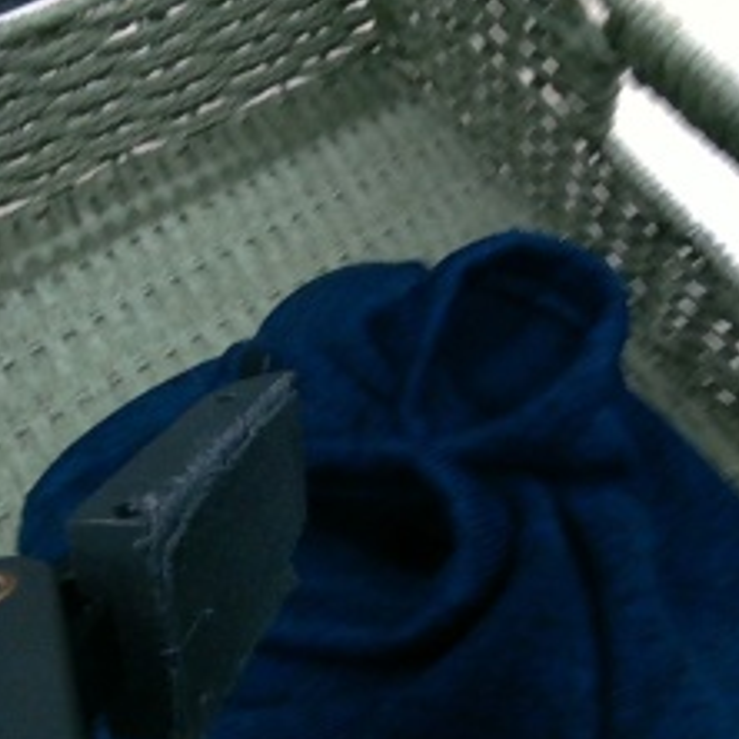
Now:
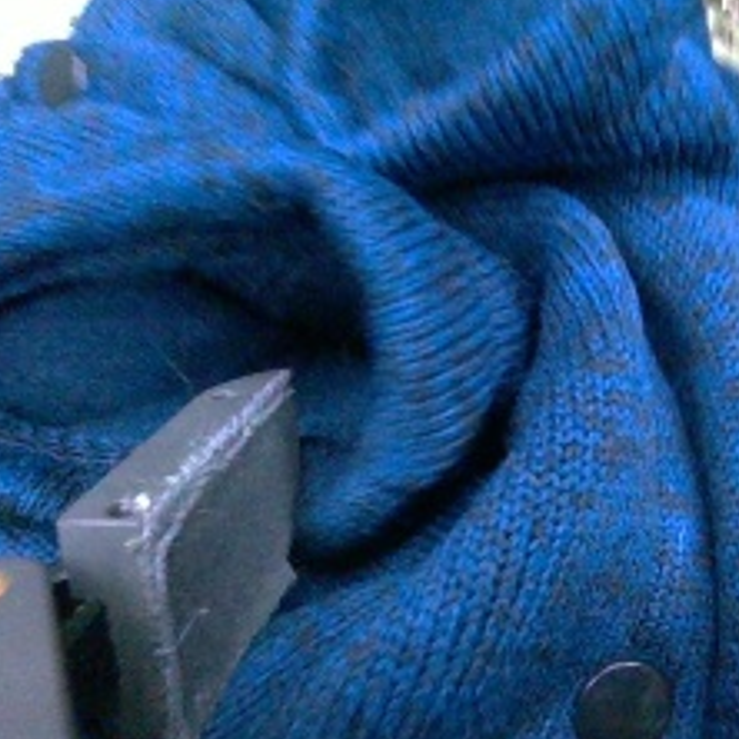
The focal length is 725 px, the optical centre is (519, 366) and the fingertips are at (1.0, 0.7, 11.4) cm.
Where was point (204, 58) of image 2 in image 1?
[344, 370]
